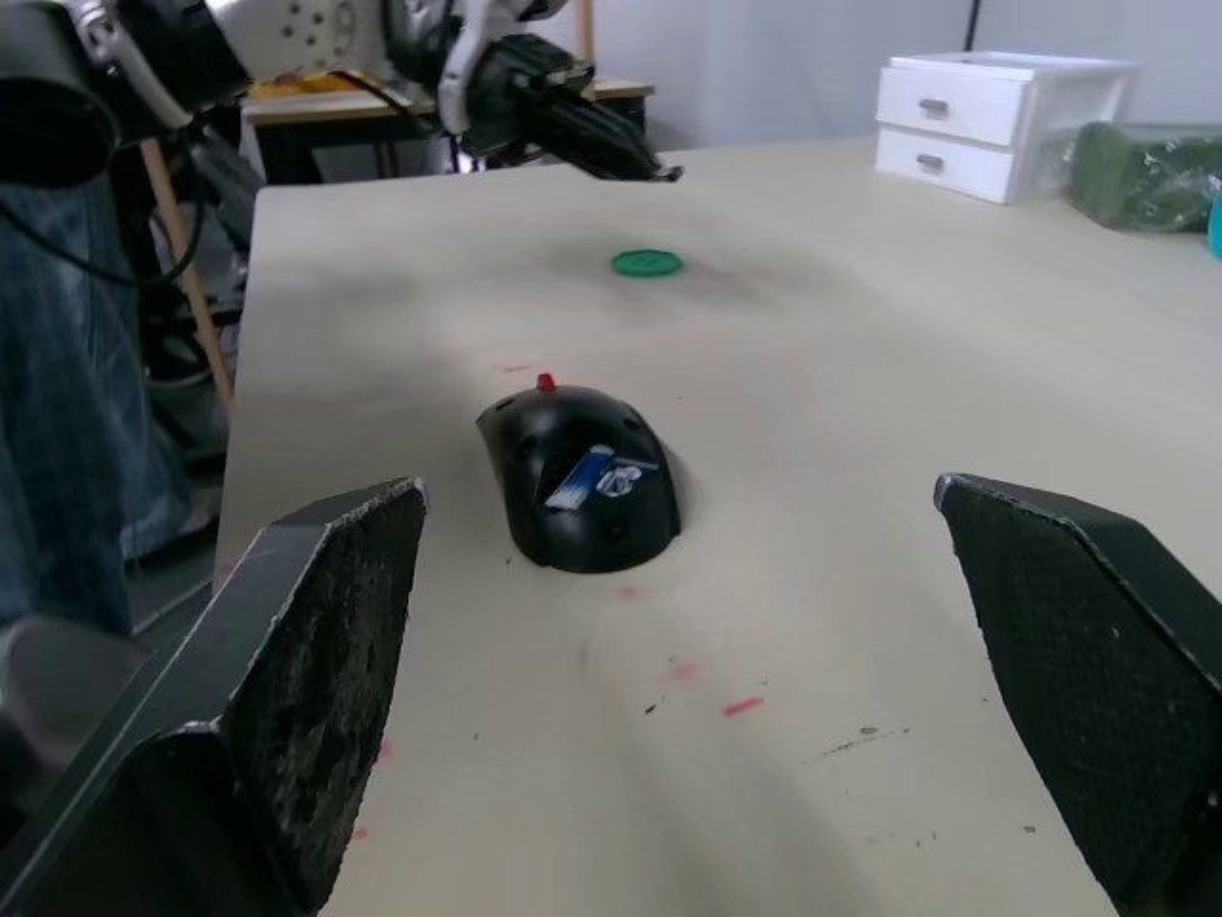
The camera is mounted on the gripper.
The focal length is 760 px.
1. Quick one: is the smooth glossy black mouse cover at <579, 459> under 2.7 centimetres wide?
No
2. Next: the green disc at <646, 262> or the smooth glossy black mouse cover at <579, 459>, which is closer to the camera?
The smooth glossy black mouse cover
